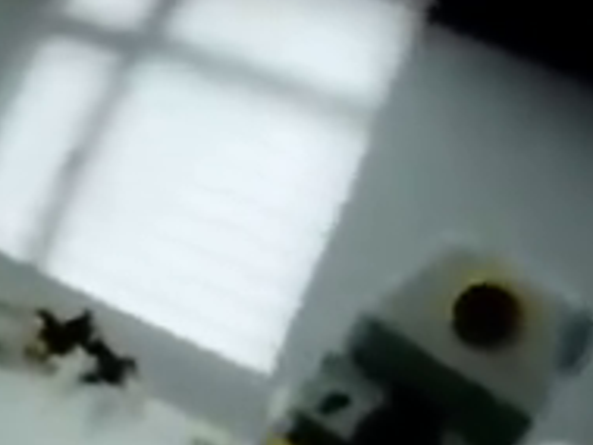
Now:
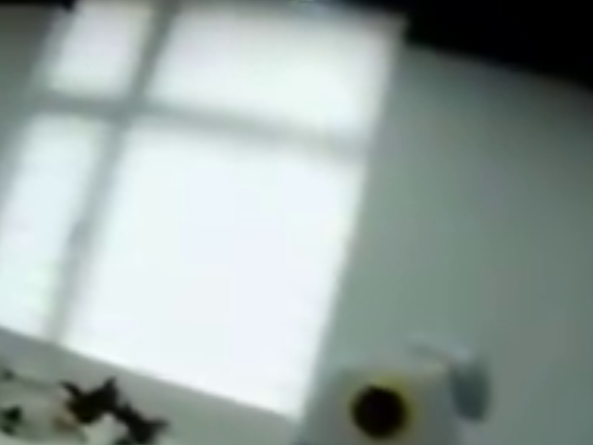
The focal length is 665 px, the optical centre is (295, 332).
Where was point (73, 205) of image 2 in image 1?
[74, 132]
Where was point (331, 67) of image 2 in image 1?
[351, 31]
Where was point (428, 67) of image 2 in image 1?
[447, 47]
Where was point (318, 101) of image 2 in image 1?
[333, 63]
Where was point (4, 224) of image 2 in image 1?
[3, 142]
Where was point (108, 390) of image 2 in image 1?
[83, 322]
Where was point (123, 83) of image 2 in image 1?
[141, 17]
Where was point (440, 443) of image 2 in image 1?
moved
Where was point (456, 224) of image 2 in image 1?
[452, 206]
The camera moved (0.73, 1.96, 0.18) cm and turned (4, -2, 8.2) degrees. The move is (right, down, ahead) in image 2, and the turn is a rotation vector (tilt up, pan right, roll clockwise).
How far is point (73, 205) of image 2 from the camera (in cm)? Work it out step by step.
Match in image 1: (74, 132)
Lens distortion: too large to triangulate
Estimated depth ~ 273.0 cm
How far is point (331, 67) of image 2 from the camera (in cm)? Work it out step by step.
Match in image 1: (351, 31)
Lens distortion: too large to triangulate
Estimated depth ~ 264.4 cm
